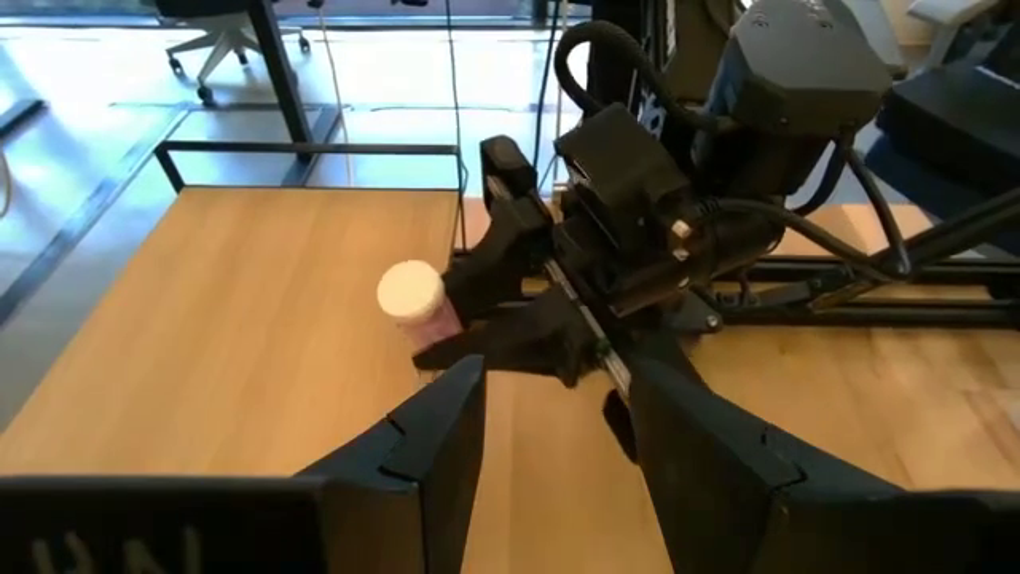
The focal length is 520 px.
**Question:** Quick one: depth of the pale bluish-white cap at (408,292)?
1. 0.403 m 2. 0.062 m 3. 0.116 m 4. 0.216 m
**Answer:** 4. 0.216 m

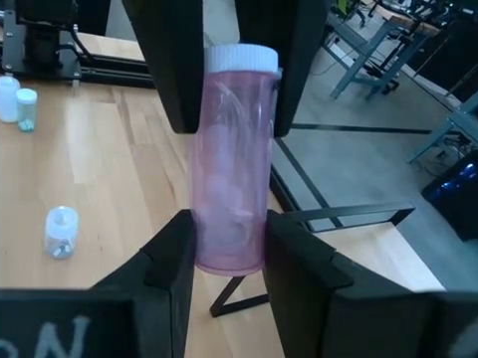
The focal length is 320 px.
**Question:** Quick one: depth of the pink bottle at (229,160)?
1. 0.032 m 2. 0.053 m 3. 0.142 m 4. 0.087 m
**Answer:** 4. 0.087 m

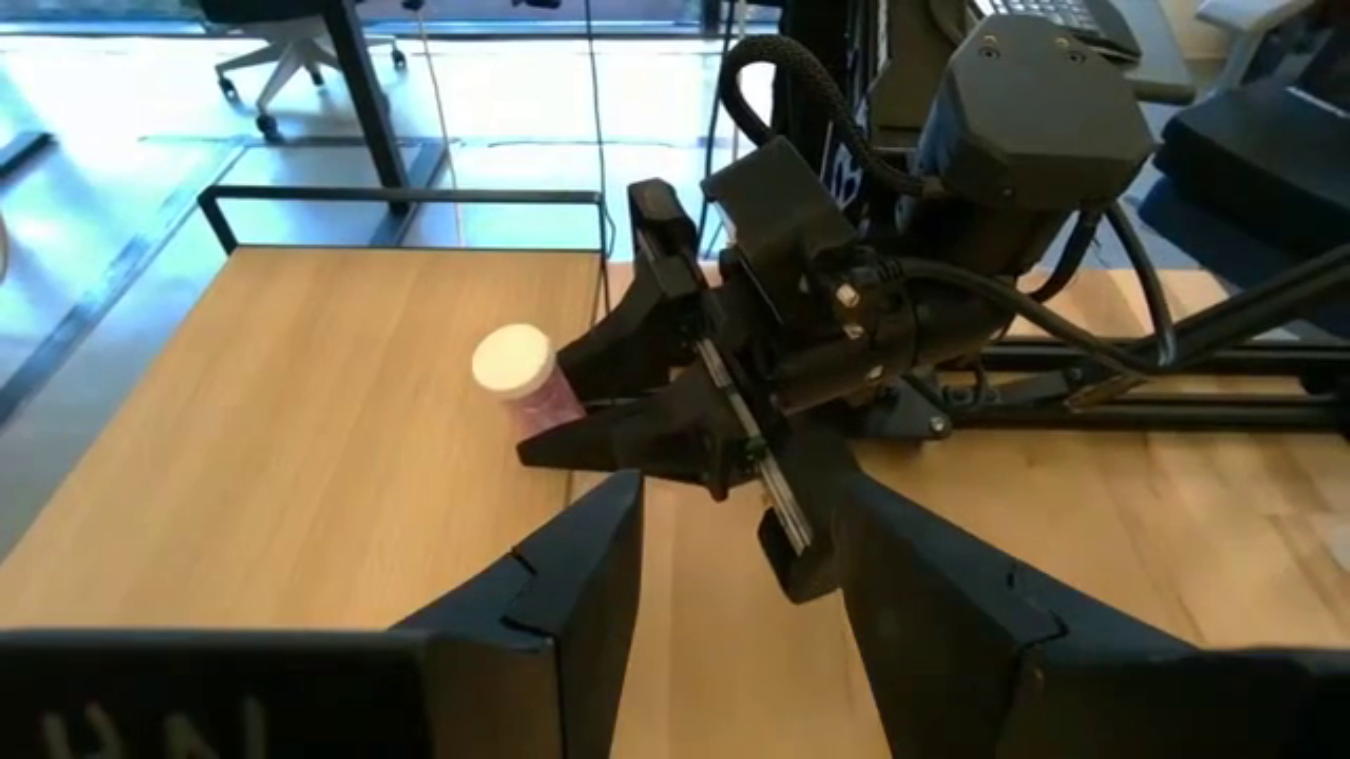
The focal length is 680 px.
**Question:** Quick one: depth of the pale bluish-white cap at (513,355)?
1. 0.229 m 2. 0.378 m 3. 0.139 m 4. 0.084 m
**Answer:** 1. 0.229 m

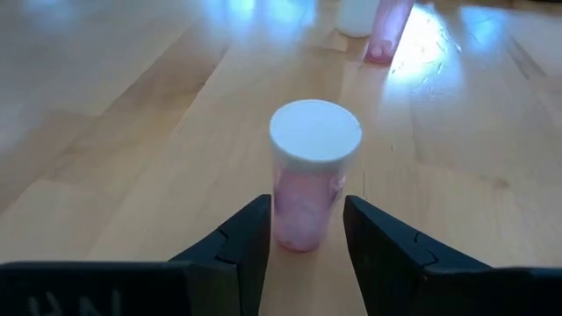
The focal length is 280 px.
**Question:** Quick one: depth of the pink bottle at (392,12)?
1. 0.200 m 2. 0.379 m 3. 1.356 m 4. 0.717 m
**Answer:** 1. 0.200 m

